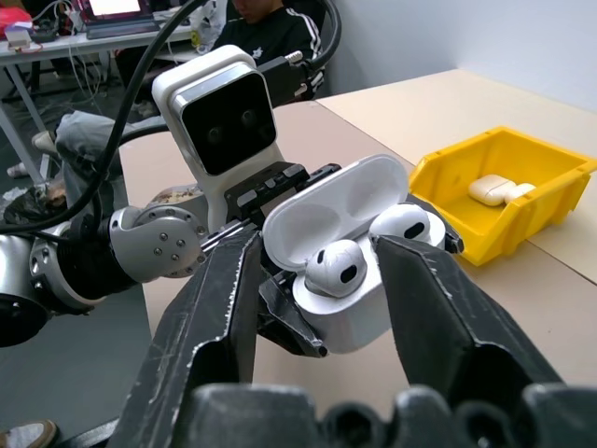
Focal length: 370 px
**How far is point (361, 223) from me, looking through this camera?**
Approx. 0.124 m.

**Tell me the depth offset from point (493, 315) to point (116, 237).**
Approx. 0.176 m.

**How far into the scene is point (209, 275), counting from the camera?**
Approx. 0.071 m.

**Tell me how far into the scene point (469, 320) sits, measured from the camera.**
Approx. 0.061 m.

**Depth reading at point (481, 150)?**
Approx. 0.426 m.

**I want to know how far point (181, 202) is from the camera.**
Approx. 0.244 m.

